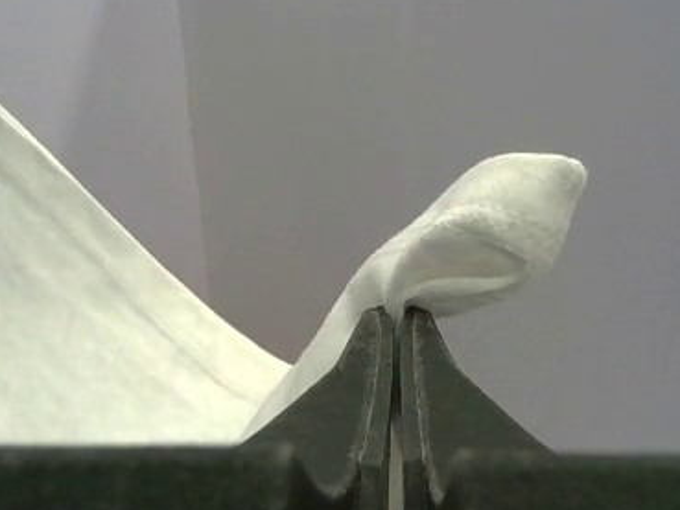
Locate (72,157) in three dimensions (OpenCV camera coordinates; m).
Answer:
(-0.342, -0.127, 0.961)

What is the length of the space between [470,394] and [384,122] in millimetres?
782

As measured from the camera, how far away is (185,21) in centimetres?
102.7

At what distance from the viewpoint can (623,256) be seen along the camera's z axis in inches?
27.51

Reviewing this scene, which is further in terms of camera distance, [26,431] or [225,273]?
[225,273]

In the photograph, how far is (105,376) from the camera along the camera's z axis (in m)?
0.34

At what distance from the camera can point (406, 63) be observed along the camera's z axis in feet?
2.66

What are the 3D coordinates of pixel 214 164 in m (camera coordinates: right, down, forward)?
(-0.181, -0.133, 1.077)

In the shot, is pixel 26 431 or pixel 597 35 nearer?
pixel 26 431

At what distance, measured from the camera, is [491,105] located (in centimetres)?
75.6

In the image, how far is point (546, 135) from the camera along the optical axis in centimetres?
72.2

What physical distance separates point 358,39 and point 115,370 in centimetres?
60.8

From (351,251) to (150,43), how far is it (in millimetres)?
395

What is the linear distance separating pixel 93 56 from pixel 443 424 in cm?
95.9

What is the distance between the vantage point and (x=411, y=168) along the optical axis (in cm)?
84.7

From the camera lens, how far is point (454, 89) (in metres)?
0.78

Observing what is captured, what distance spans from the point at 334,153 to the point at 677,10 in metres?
0.45

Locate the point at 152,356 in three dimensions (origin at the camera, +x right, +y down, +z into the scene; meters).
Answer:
(-0.084, 0.046, 0.338)

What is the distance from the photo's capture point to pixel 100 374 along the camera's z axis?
33.6 cm

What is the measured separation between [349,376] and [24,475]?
2.78 inches

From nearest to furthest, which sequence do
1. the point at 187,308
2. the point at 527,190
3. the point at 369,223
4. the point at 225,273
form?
1. the point at 527,190
2. the point at 187,308
3. the point at 369,223
4. the point at 225,273

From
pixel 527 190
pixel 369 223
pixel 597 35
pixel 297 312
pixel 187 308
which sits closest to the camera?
pixel 527 190

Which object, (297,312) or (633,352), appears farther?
(297,312)
